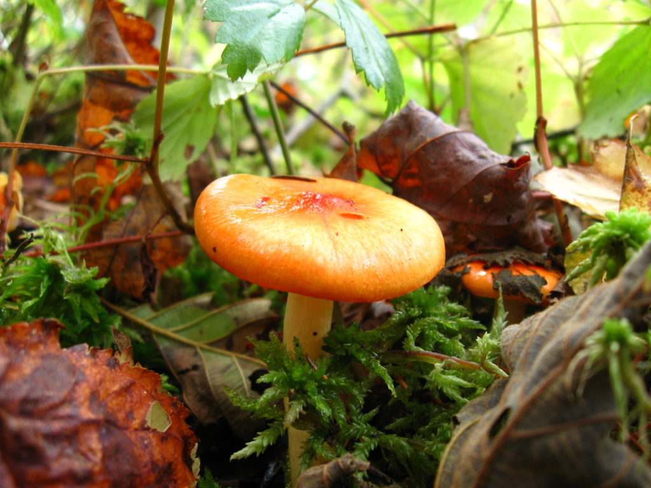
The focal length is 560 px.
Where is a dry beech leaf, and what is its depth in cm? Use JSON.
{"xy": [454, 178], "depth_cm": 14.8}
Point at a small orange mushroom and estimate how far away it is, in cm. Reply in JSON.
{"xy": [512, 283], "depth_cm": 13.3}
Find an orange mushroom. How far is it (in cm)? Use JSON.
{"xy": [317, 244], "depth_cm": 10.8}
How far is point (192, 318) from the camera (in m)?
0.157
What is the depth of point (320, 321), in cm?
12.9
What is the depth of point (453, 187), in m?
0.148
